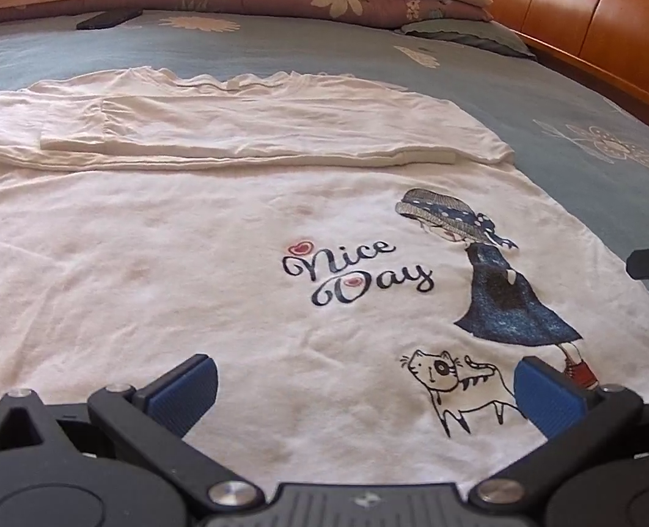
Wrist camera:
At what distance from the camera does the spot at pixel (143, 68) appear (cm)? 44.1
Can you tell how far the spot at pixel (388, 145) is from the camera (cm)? 36.2
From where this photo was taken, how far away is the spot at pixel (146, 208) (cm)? 25.1
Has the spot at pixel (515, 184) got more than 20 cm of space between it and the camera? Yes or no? yes
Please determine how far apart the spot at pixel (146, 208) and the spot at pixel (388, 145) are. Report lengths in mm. 203
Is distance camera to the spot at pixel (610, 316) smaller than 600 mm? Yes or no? yes
